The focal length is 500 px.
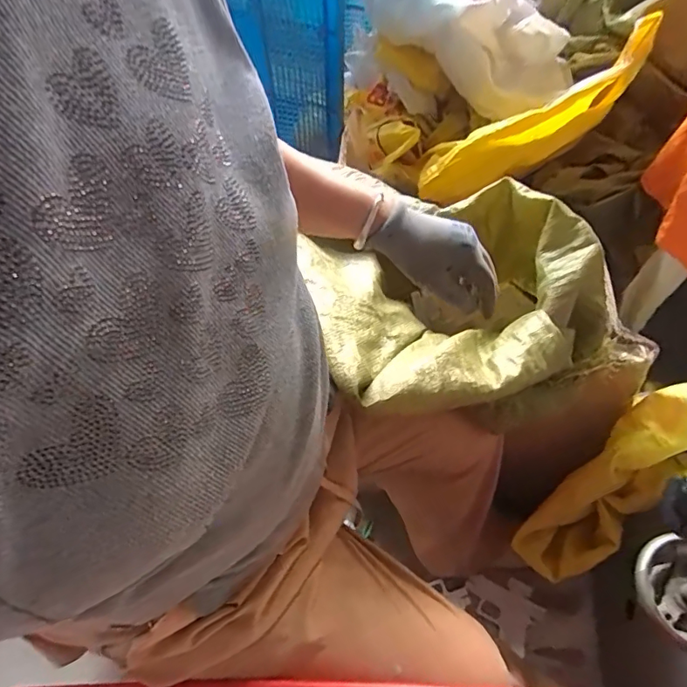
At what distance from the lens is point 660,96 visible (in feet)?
3.326

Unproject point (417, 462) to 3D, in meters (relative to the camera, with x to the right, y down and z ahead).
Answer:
(0.103, 0.165, 0.676)

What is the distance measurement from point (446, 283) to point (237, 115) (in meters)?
0.268

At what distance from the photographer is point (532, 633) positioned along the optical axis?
0.841 metres

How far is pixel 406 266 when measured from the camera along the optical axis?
494mm

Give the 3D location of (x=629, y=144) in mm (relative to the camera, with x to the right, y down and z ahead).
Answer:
(604, -417, 1057)

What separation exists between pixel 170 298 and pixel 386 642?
0.395 meters

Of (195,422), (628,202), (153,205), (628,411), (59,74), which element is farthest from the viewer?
(628,202)

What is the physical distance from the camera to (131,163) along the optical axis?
0.203 m

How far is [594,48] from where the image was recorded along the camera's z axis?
1.020 metres

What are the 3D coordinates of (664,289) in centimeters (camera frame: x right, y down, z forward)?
(62.0, -10.3, 95.3)

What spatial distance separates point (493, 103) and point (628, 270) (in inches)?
18.42

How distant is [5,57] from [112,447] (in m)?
0.140

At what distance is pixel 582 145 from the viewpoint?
1089 mm

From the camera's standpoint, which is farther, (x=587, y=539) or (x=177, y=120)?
(x=587, y=539)

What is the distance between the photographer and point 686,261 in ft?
2.860

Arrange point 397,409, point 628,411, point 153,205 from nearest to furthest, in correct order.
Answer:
point 153,205, point 397,409, point 628,411

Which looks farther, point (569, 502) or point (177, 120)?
point (569, 502)

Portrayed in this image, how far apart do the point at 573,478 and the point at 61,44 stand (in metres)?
0.790

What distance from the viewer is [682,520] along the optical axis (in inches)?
11.58

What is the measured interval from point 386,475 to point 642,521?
1.390ft

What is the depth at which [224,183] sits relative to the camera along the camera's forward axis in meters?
0.256

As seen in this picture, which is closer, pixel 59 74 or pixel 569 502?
pixel 59 74
